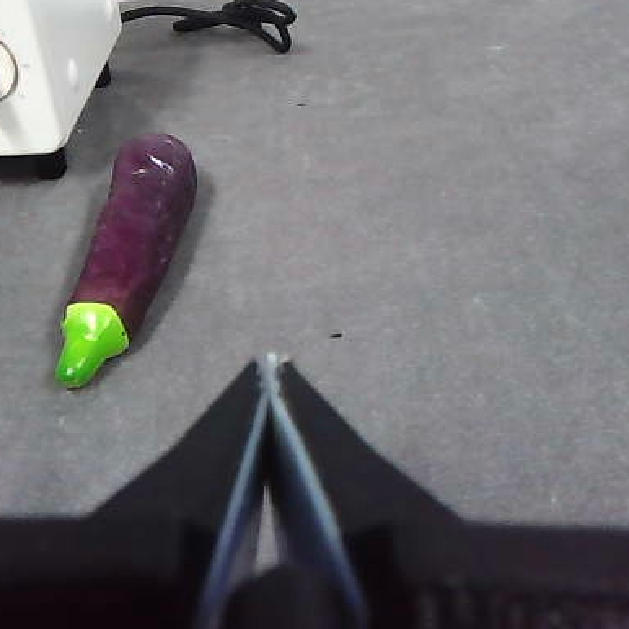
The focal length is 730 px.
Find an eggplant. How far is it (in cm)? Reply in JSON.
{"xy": [149, 206], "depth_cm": 34.5}
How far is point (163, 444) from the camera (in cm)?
27.2
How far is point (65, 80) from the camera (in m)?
0.42
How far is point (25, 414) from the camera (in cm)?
28.6
